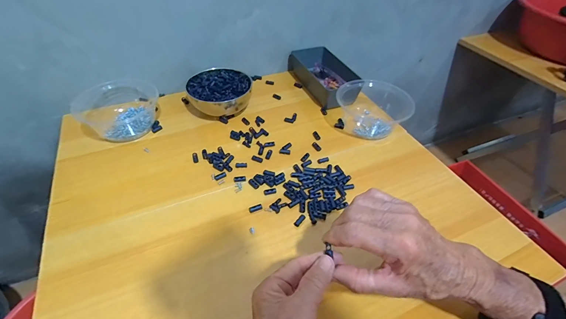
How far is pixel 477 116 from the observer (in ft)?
4.069

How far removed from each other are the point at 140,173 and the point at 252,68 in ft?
1.107

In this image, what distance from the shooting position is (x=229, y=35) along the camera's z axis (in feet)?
1.877

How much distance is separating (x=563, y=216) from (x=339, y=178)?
46.97 inches

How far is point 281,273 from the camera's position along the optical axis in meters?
0.266

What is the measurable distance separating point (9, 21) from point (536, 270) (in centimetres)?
82.8

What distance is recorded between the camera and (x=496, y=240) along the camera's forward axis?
15.22 inches

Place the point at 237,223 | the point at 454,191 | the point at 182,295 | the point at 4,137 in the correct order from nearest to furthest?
1. the point at 182,295
2. the point at 237,223
3. the point at 454,191
4. the point at 4,137

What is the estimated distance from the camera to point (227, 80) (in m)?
0.567

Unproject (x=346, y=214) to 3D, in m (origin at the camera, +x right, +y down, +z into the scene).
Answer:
(0.062, 0.054, 0.273)

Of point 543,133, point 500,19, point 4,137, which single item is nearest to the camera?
point 4,137

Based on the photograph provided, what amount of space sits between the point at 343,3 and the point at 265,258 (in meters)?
0.579

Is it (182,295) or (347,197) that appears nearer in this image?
(182,295)

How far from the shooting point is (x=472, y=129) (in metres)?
1.319

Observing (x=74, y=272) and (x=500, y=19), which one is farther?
(x=500, y=19)

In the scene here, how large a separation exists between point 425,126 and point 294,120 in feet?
2.831

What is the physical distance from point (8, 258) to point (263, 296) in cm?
84.2

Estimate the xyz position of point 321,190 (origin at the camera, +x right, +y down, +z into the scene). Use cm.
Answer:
(5.9, 4.7, 42.7)

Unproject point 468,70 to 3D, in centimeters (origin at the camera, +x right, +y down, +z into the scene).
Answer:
(69.3, -33.0, 104.1)

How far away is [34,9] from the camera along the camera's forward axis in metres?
0.422

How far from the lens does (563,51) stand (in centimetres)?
75.5

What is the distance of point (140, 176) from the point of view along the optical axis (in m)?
0.444
